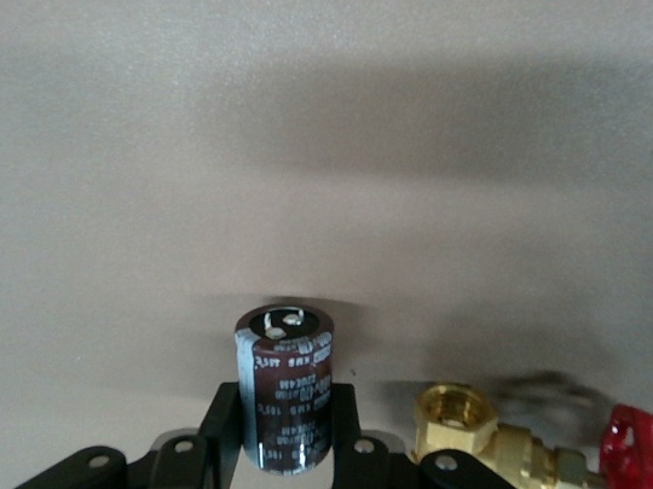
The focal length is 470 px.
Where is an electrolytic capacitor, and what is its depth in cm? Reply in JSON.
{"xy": [285, 389], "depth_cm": 13.4}
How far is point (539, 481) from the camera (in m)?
0.141
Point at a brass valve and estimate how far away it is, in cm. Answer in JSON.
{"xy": [491, 440], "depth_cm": 14.8}
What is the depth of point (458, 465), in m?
0.108
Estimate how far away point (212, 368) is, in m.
0.178
